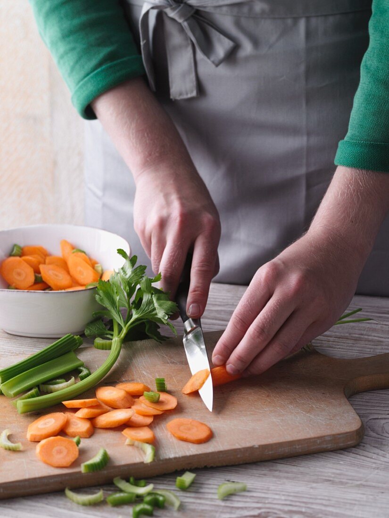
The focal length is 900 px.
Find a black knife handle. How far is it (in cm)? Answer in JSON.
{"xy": [184, 288], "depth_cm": 95.8}
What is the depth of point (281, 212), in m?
1.141
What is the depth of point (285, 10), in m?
1.040
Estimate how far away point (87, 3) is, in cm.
107.4
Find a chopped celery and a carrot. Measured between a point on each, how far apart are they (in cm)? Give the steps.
Chopped celery: at (132, 487), depth ~ 73.7 cm
Carrot: at (190, 430), depth ~ 78.7 cm
Offset in the image plane ~ 6.0 cm
Depth offset = 78.7 - 73.7 = 5.0 cm
Distance = sqrt(offset in the image plane**2 + depth offset**2) = sqrt(6.0**2 + 5.0**2) = 7.8 cm
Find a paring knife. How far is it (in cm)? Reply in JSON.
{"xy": [193, 335], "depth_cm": 90.8}
